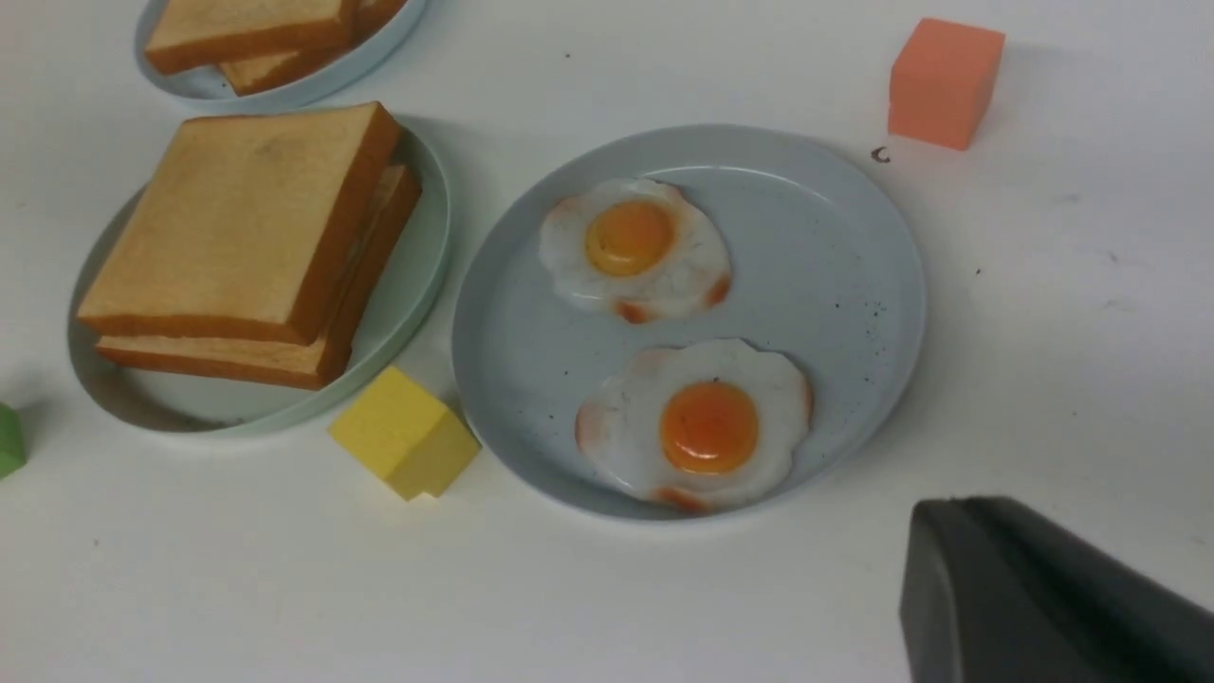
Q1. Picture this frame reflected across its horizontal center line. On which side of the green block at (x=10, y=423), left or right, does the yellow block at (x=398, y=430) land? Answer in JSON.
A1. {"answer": "right"}

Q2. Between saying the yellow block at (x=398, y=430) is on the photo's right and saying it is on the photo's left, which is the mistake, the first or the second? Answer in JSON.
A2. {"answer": "the first"}

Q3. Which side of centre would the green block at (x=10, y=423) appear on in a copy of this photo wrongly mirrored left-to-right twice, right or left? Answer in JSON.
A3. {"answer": "left"}

